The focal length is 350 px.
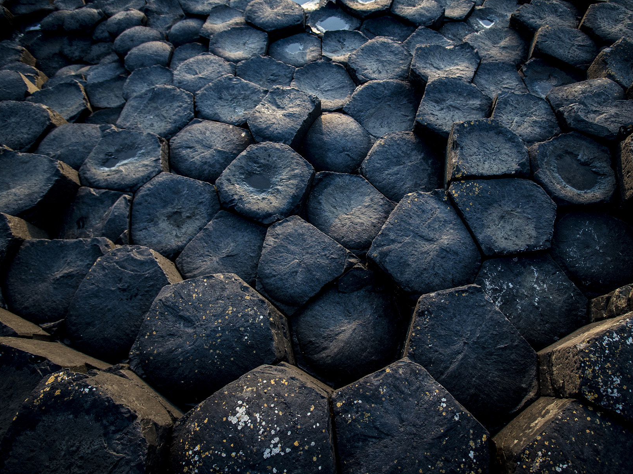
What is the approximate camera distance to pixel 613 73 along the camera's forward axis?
6.47 ft

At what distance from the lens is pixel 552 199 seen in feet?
5.37

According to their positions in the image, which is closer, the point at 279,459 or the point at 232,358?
the point at 279,459

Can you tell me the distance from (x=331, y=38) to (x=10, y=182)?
90.2 inches

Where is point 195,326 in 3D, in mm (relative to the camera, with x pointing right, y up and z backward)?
(-480, -361, -1440)

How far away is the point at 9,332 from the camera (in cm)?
156

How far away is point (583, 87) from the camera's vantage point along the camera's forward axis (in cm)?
193

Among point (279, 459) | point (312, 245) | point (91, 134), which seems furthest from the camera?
point (91, 134)

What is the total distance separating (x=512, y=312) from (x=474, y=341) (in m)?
0.31

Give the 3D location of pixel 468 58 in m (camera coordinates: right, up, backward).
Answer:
(1.04, 1.22, -2.30)

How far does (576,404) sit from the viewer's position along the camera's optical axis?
1094 mm

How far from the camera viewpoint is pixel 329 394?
1336 millimetres

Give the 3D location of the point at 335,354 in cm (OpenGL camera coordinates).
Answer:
(9, -53, -155)

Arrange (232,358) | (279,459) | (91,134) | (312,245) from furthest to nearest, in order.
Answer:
(91,134), (312,245), (232,358), (279,459)

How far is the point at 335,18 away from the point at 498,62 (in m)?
1.39

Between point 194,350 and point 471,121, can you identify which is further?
point 471,121

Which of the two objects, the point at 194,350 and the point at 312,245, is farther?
the point at 312,245

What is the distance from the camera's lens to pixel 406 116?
2182 mm

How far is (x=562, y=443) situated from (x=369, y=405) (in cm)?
63

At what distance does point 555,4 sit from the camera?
2537mm

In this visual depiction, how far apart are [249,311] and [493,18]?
119 inches

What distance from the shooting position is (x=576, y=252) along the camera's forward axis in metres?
1.59

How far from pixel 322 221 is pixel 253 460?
1115 millimetres
